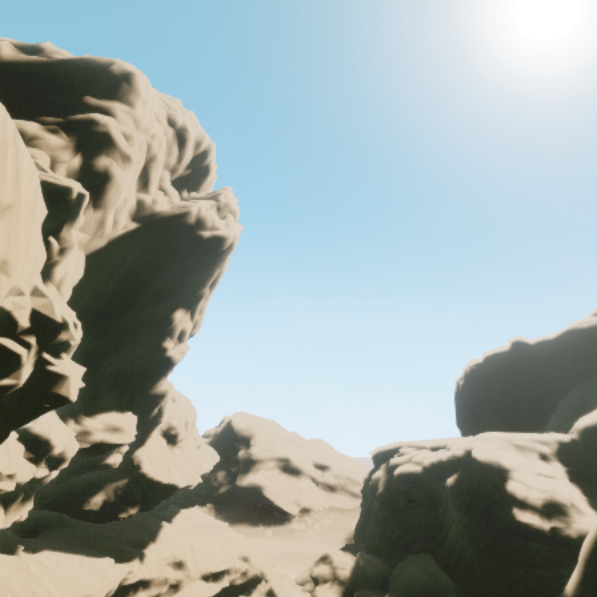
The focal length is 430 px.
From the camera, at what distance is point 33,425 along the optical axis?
25021mm

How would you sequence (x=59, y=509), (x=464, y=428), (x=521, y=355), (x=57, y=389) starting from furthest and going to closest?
(x=464, y=428), (x=521, y=355), (x=59, y=509), (x=57, y=389)

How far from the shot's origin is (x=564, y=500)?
29973 mm

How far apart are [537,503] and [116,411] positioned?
3217 centimetres

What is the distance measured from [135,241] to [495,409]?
48.1 metres

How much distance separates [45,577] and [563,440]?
39.9m

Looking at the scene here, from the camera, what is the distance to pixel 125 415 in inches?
1453

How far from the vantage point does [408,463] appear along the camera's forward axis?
143 ft

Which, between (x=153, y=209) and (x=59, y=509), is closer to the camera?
(x=153, y=209)

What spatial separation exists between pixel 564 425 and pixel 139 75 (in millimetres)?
46100

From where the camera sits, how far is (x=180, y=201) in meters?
37.6

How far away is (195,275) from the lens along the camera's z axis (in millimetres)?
40024

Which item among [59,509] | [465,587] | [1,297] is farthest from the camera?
[59,509]

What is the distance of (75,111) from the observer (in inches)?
1012

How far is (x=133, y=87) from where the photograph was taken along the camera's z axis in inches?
1144

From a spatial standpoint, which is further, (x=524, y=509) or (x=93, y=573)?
(x=93, y=573)

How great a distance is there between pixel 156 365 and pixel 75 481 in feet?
39.0

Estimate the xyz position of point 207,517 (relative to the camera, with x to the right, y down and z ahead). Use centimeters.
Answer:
(-1359, 3200, 6537)

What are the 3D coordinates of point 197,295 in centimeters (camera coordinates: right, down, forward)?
(-1021, -52, 4292)

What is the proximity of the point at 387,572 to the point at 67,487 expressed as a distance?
93.1 feet

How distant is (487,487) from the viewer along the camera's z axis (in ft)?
107

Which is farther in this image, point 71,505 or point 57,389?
point 71,505

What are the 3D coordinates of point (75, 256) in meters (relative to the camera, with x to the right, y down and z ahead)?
(-12.43, -2.42, 23.36)
